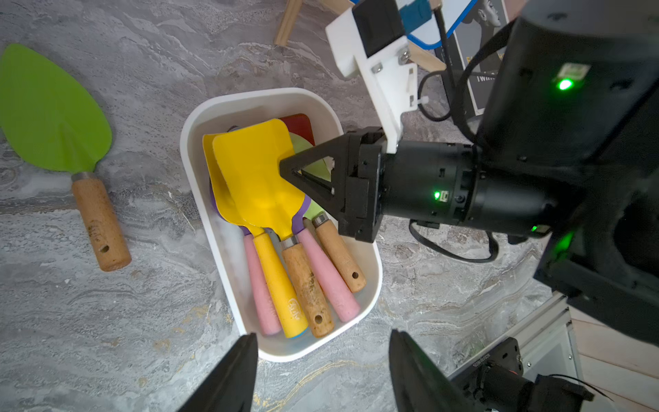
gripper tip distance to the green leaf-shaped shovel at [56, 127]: 0.294 meters
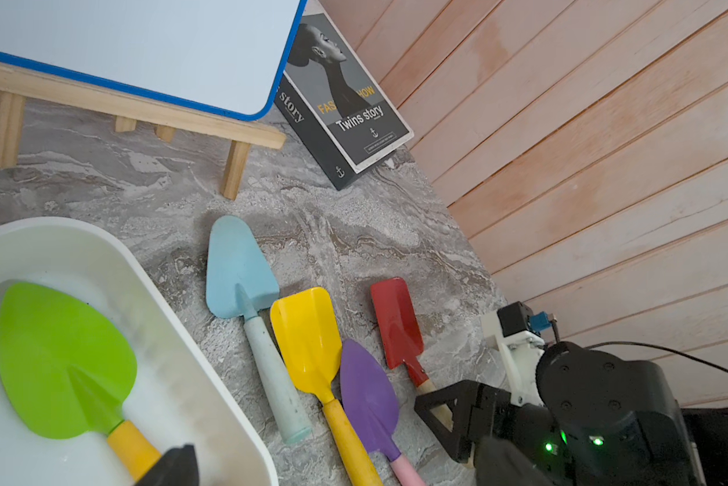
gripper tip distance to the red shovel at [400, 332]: 0.365 meters
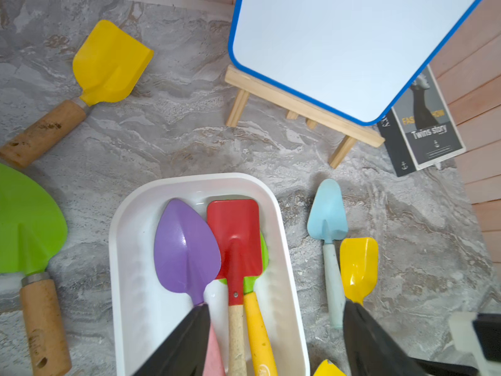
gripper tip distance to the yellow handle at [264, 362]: 0.183 meters
